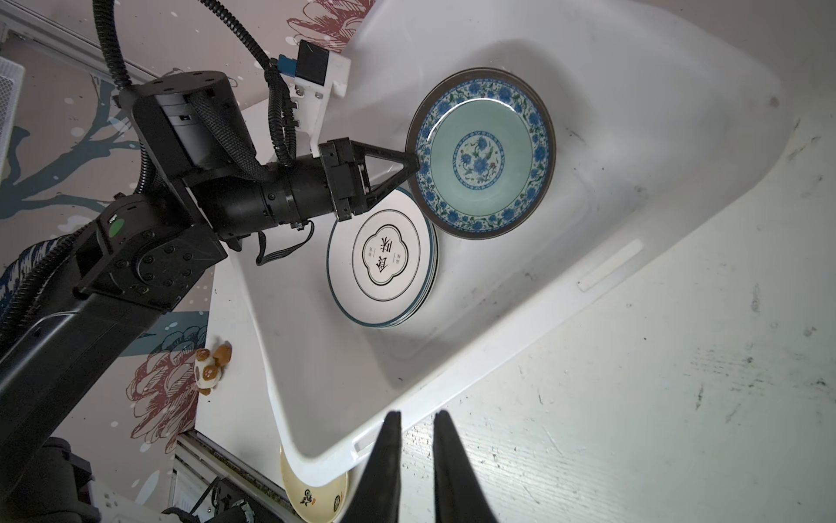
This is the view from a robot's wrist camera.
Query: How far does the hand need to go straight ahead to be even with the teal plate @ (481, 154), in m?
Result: 0.240
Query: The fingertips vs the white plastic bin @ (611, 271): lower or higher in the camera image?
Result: lower
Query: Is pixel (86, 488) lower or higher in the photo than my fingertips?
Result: lower
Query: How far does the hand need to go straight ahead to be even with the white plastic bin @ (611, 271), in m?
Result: 0.079
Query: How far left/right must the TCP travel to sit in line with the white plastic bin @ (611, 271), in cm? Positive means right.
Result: 11.0
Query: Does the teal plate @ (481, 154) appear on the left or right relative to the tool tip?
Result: right
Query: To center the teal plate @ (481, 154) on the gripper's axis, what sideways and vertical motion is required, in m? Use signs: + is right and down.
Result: (0.068, -0.042)
